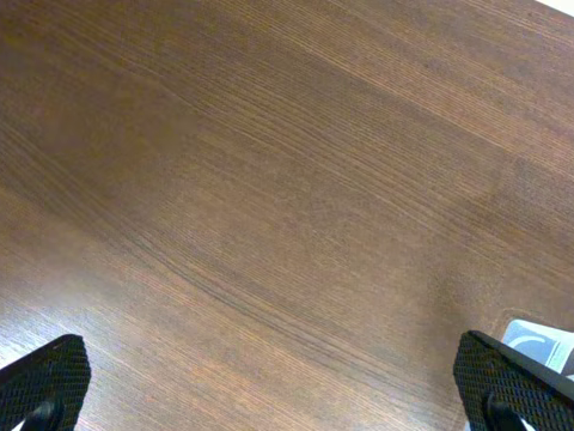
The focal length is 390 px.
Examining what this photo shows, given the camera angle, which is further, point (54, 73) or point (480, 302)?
point (54, 73)

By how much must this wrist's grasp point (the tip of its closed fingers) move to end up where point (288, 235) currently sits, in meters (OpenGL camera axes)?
(0.005, 0.014, -0.303)

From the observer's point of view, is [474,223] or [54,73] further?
[54,73]

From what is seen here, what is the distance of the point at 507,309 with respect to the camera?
382mm

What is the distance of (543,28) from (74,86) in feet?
1.627

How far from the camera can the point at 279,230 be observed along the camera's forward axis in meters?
0.399

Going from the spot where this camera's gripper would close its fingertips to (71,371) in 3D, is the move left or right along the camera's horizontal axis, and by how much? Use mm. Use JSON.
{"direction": "left", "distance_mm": 46}

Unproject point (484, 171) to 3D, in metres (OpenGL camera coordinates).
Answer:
(0.197, 0.043, -0.390)

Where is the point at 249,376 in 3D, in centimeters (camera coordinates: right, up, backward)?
(-3.8, -16.4, -39.3)

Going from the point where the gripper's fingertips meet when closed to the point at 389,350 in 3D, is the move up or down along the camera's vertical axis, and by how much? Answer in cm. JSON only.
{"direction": "down", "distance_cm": 9.9}

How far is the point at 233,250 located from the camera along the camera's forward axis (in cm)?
40.0

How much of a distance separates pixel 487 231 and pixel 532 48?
0.625 feet

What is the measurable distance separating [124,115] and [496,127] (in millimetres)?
387

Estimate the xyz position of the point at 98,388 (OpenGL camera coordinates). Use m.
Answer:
(-0.199, -0.182, -0.401)

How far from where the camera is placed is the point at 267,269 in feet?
1.304

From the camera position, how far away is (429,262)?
389mm

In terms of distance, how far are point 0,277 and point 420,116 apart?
480mm

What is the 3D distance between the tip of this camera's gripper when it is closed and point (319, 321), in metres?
0.307

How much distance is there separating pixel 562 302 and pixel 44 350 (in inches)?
17.32

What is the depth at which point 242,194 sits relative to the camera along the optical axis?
403mm

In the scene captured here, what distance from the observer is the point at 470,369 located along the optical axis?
0.298ft

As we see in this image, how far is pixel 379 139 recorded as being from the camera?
0.398 meters

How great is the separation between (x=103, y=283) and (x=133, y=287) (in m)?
0.034

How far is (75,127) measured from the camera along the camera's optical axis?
418 millimetres
